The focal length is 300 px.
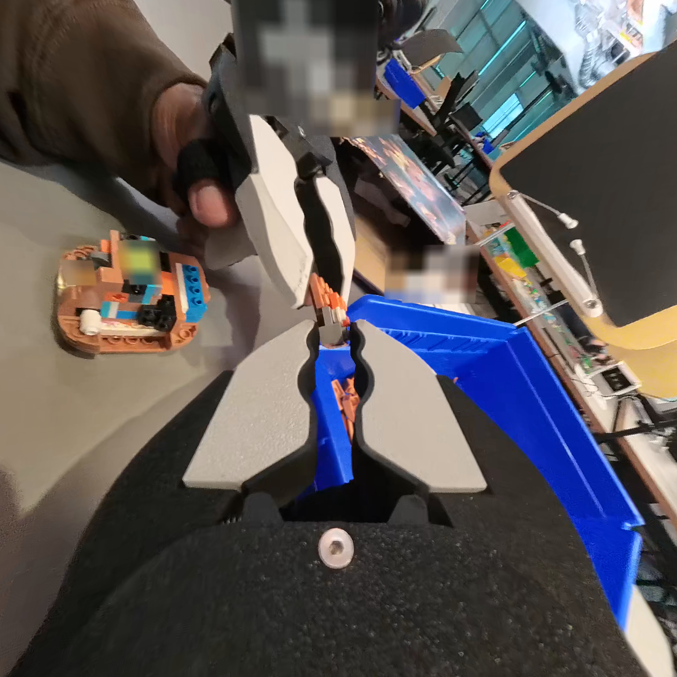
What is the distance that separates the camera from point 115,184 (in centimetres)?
22.8

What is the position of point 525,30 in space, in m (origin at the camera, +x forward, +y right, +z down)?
(4.940, 3.048, -5.025)

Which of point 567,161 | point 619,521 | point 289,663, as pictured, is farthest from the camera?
point 567,161

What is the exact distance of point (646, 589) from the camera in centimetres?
240.4

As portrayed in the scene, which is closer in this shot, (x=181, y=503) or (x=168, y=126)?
(x=181, y=503)

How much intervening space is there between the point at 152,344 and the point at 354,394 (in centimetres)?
15.8

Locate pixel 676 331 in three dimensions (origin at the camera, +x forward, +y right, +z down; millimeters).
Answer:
(356, 402, -7)

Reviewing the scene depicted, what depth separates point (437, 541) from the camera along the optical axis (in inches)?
2.00

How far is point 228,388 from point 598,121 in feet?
1.910

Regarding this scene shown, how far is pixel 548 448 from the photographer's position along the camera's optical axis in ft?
1.069

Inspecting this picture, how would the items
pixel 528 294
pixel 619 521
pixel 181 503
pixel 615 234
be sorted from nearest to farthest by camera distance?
pixel 181 503
pixel 619 521
pixel 615 234
pixel 528 294

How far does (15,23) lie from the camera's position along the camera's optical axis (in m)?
0.155

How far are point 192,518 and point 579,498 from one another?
393 mm

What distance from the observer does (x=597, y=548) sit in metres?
0.240

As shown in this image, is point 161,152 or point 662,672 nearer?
point 161,152

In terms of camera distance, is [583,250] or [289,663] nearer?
[289,663]

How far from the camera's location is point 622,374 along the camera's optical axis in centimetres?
144.1

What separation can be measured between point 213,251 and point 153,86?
10.6 cm

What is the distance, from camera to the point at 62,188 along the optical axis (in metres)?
0.197

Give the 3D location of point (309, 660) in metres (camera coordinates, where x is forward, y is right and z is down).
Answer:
(0.038, -0.004, 0.042)

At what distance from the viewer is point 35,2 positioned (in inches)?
6.04

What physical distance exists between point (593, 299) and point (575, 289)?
0.024 m

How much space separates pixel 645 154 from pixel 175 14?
25.58 inches
